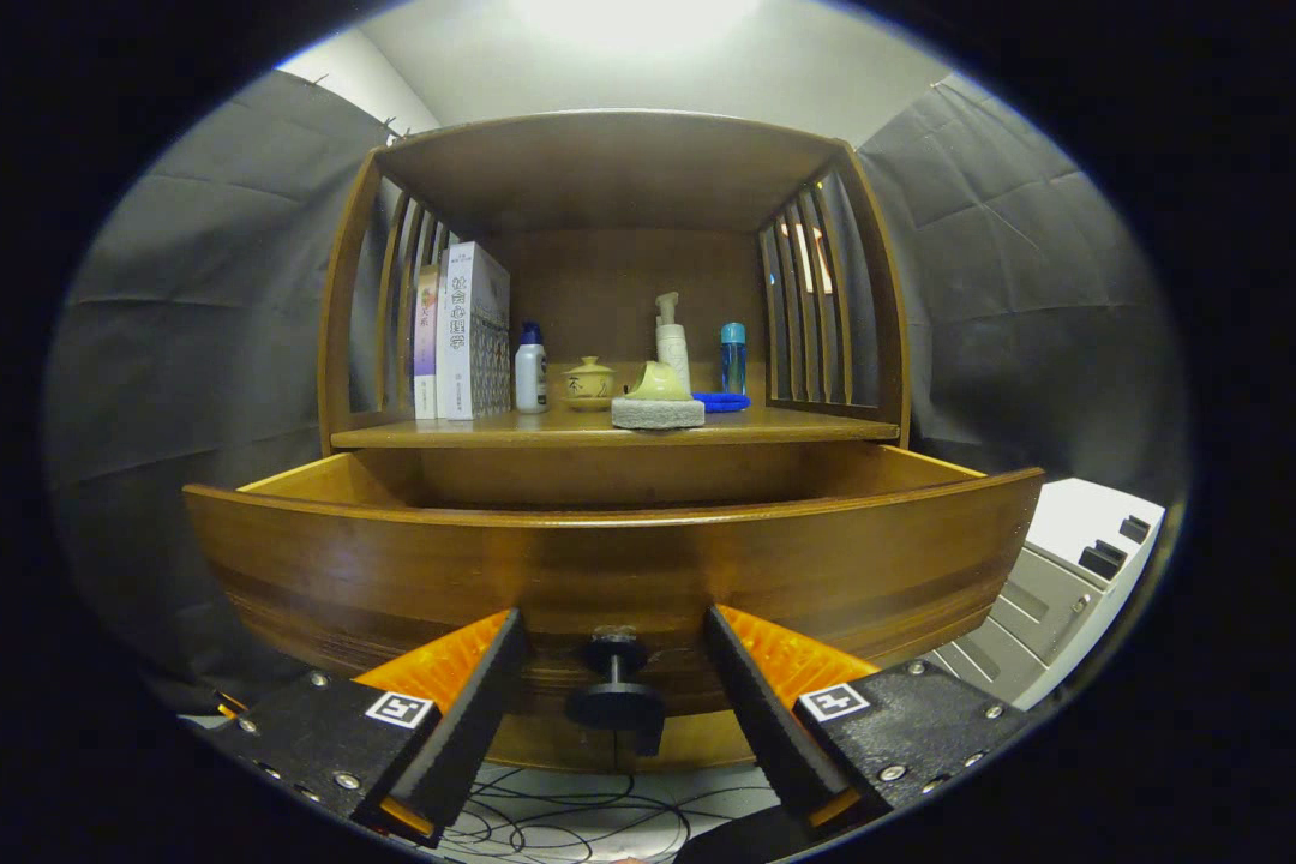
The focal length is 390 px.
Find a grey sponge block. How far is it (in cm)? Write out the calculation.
Position in the image: (637, 412)
Edges: (612, 412), (704, 415)
Size in pixels = sqrt((704 - 612)^2 + (415 - 412)^2) = 92 px
Real size ≈ 7.0 cm
Distance from the camera = focal length * real size / size in pixels = 390 * 7.0 / 92 = 29.7 cm
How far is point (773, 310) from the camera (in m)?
0.57
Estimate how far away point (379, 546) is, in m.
0.14
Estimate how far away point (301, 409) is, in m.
0.70
